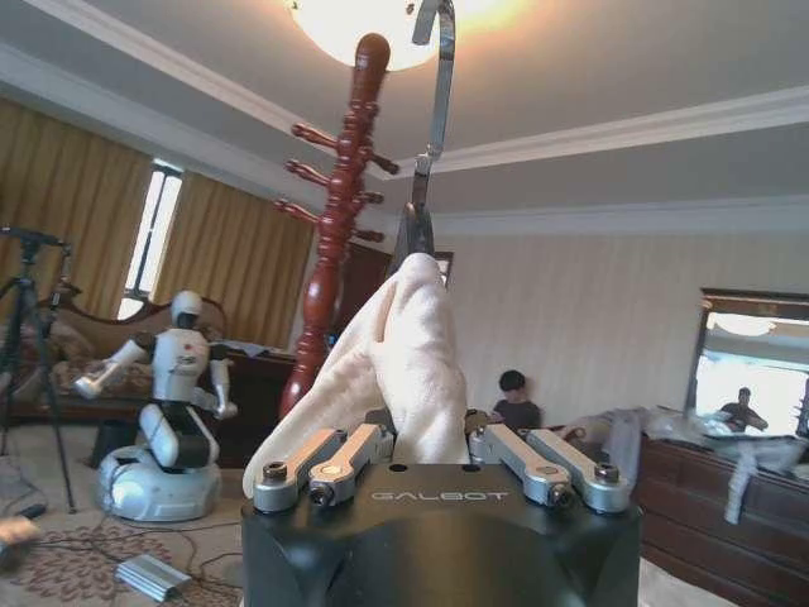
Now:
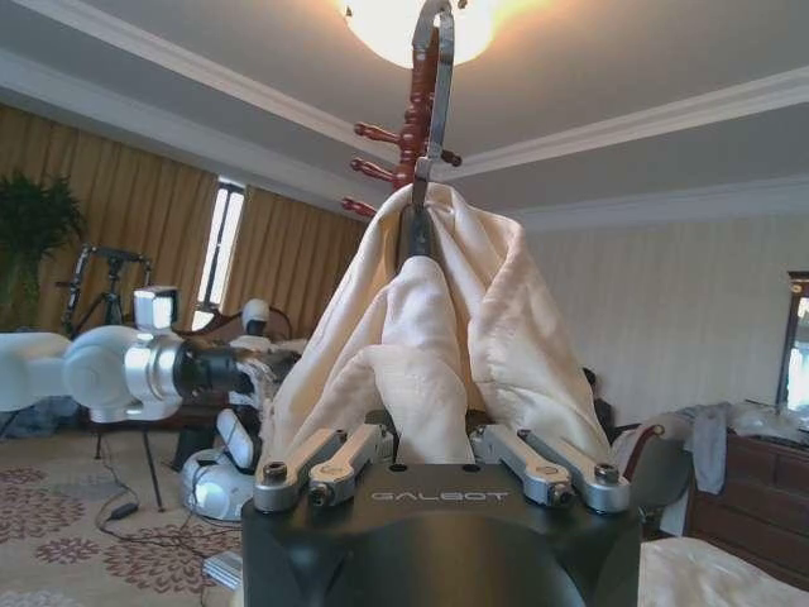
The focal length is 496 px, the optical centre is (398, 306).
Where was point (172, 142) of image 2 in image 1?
[103, 118]
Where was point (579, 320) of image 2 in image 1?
[513, 324]
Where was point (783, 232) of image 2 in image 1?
[698, 250]
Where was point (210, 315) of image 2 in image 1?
[139, 303]
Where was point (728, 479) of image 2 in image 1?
[640, 480]
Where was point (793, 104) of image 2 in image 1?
[710, 135]
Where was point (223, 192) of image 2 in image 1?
[158, 175]
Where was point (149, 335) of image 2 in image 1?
moved
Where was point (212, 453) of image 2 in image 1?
[134, 450]
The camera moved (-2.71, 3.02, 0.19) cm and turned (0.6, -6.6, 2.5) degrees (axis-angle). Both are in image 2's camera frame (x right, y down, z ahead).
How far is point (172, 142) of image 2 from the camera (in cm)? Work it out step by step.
In image 1: (103, 118)
Lens distortion: small
Corrected for the turn = (103, 118) rotated by (-0.6, 6.6, -2.5) degrees = (169, 146)
Disparity in y = 146 − 142 = 4 px, too small to triangulate
Depth by eye ≈ 396.1 cm
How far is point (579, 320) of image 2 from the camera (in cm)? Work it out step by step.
In image 1: (513, 324)
Lens distortion: small
Corrected for the turn = (513, 324) rotated by (-0.6, 6.6, -2.5) degrees = (576, 323)
Disparity in x = 576 − 579 = -3 px, too small to triangulate
Depth by eye ≈ 422.2 cm
